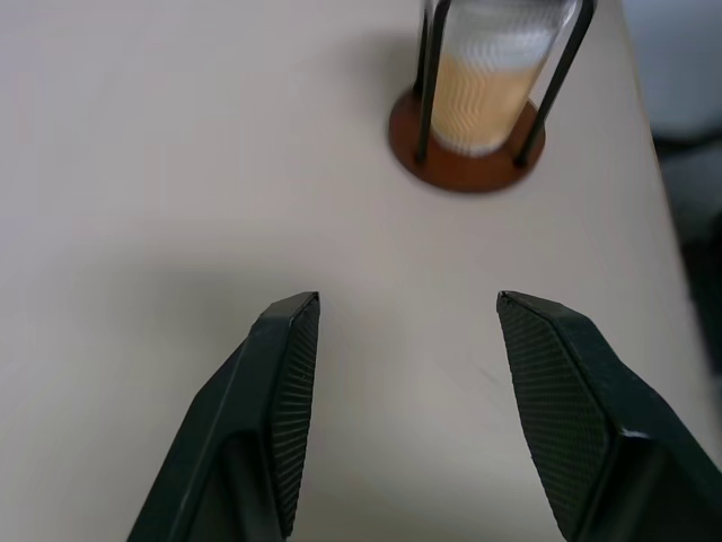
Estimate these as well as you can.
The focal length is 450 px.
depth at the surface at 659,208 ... 27.3 centimeters
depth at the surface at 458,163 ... 27.9 centimeters
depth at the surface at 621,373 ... 6.5 centimeters
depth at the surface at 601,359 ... 6.7 centimeters
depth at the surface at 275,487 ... 6.5 centimeters
